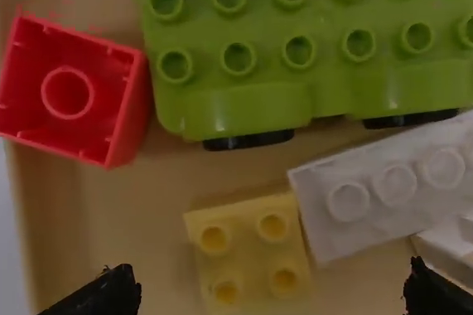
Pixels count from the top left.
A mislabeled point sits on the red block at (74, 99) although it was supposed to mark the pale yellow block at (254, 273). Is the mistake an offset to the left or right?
left

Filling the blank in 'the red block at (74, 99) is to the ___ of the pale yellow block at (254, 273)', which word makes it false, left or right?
right

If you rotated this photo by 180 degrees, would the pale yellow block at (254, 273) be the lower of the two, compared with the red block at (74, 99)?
no

